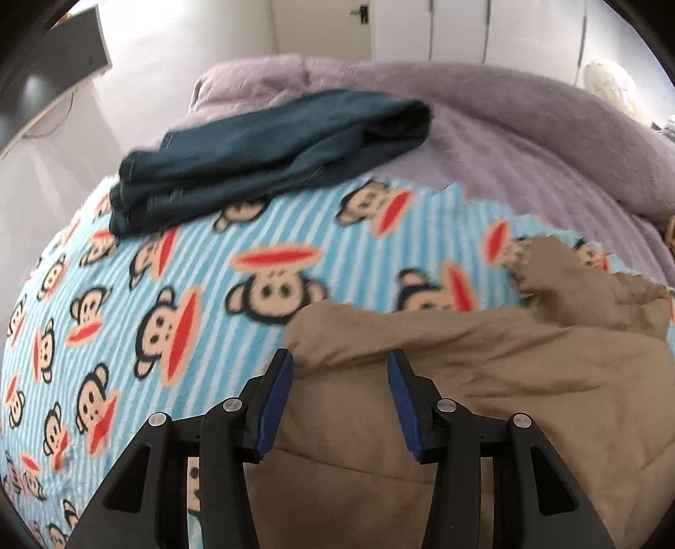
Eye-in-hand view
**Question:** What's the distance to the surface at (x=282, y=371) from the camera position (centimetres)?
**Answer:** 9.5 centimetres

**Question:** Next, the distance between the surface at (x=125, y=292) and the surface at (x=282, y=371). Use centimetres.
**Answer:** 22.3 centimetres

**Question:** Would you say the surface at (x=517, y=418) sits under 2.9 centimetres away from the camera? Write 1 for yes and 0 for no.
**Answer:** 0

